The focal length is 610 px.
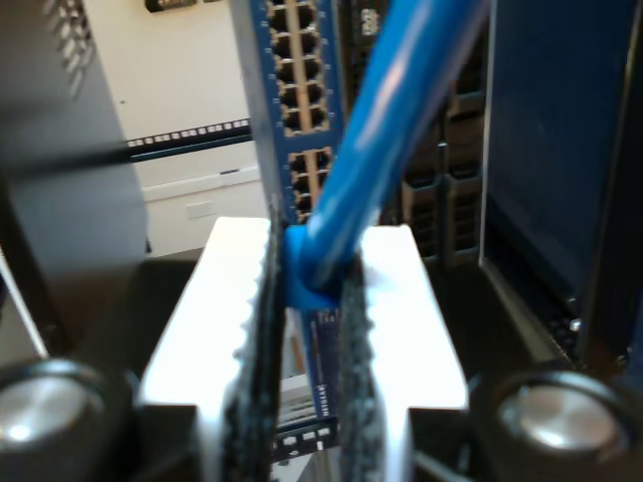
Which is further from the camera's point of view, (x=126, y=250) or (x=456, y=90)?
(x=126, y=250)

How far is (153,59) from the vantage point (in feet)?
10.113

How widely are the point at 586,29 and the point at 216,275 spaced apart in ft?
1.421

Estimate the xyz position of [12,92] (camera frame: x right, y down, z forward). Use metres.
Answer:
(-0.201, -0.093, 0.393)

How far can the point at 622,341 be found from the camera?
528mm

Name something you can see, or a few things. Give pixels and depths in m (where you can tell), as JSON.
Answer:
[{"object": "blue network switch", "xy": [300, 111], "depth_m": 0.366}, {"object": "bright blue cable", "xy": [401, 130]}]

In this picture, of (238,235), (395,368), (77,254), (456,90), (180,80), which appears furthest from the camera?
(180,80)

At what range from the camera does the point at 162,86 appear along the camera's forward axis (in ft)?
10.297

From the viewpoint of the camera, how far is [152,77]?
3.110m

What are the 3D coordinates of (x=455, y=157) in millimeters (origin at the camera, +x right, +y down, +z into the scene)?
(81, -52, 390)

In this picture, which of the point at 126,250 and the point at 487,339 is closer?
the point at 487,339

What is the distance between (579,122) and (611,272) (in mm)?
121

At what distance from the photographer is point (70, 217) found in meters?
0.476

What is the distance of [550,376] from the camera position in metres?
0.062

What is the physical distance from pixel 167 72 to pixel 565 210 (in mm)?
2882

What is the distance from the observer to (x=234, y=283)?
0.087 metres

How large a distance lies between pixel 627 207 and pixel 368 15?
0.818 feet

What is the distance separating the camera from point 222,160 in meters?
3.493
